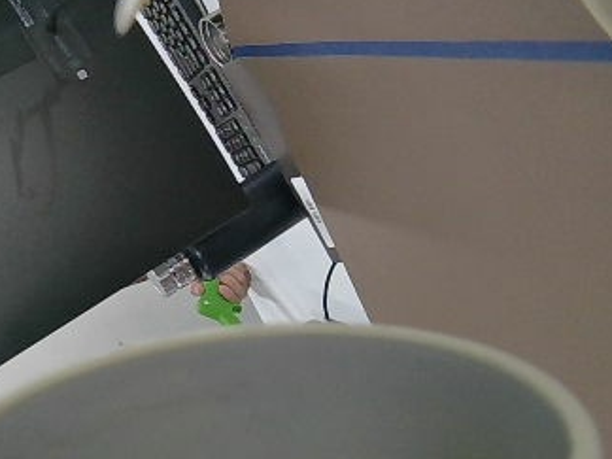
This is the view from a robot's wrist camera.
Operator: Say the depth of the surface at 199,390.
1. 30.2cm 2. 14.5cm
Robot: 2
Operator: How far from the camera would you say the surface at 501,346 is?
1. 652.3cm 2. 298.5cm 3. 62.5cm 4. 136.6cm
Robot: 3
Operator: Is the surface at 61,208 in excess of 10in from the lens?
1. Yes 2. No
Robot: 1
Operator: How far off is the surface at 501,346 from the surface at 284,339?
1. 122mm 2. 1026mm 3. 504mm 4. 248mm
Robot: 3
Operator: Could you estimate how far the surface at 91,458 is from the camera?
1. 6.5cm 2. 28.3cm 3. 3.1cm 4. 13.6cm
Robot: 4
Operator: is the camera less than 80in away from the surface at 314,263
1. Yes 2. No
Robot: 1
